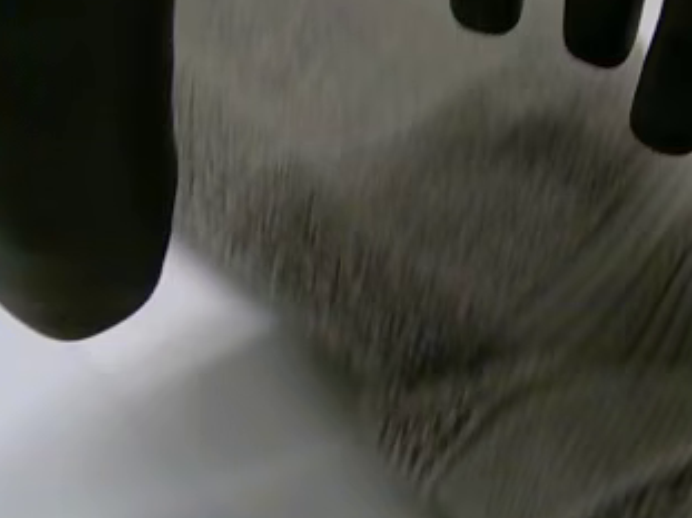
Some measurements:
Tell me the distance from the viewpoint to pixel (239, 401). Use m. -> 0.169m, roughly.
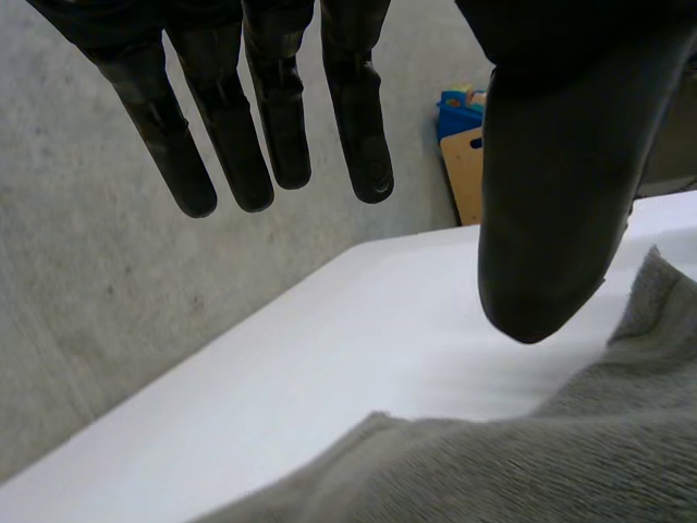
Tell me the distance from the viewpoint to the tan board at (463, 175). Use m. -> 1.370m, roughly.
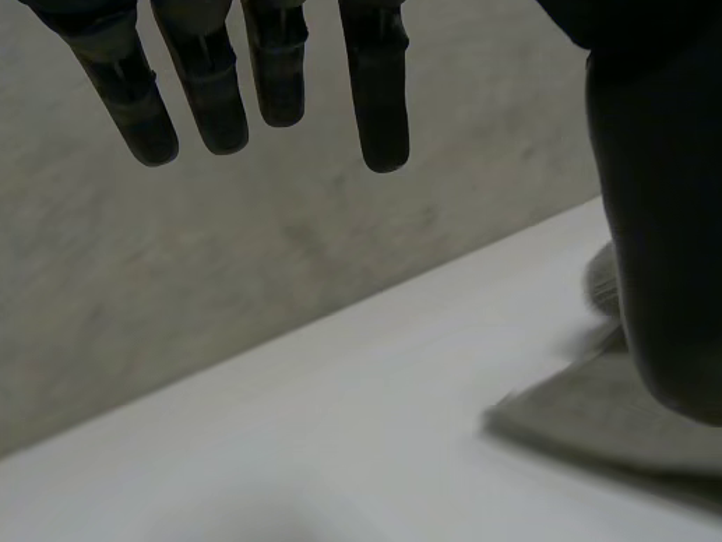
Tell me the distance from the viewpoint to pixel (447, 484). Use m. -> 0.304m, roughly.
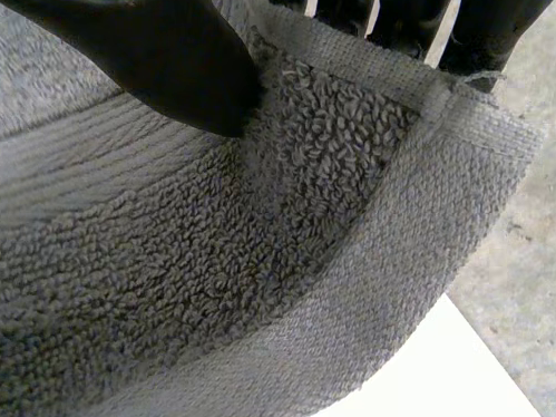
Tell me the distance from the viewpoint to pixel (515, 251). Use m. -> 0.462m, roughly.
